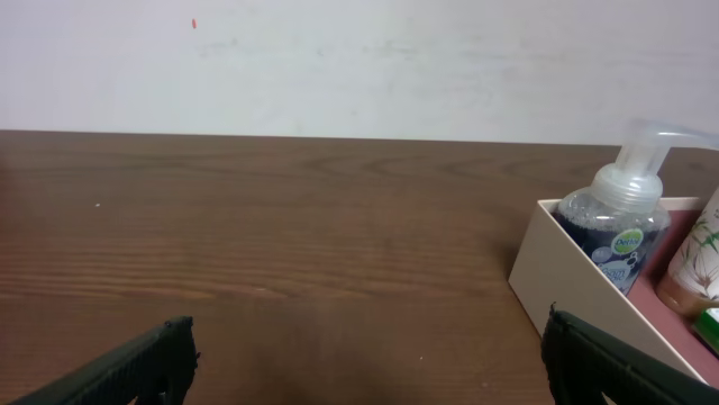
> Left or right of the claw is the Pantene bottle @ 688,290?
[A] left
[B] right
B
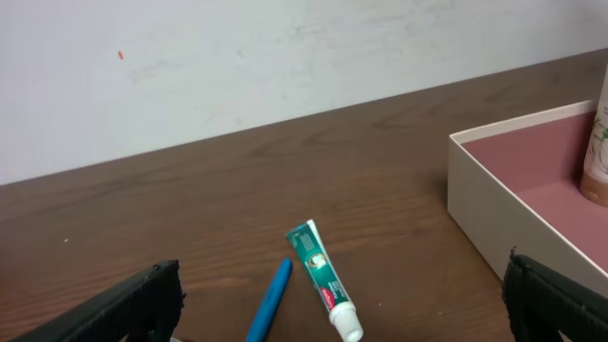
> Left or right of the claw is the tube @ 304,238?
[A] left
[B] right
A
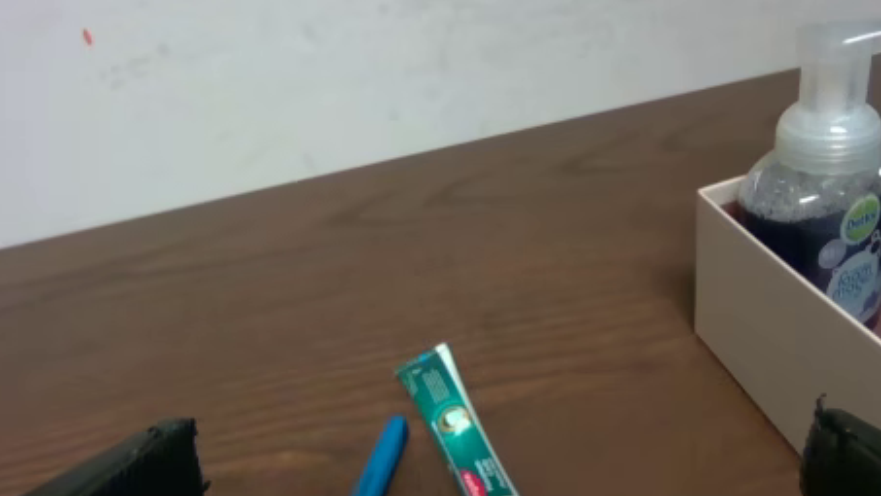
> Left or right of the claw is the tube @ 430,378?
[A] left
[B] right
A
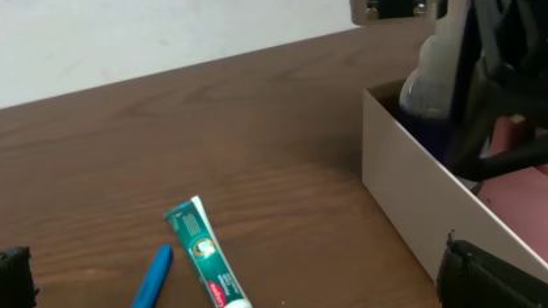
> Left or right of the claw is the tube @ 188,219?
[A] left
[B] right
A
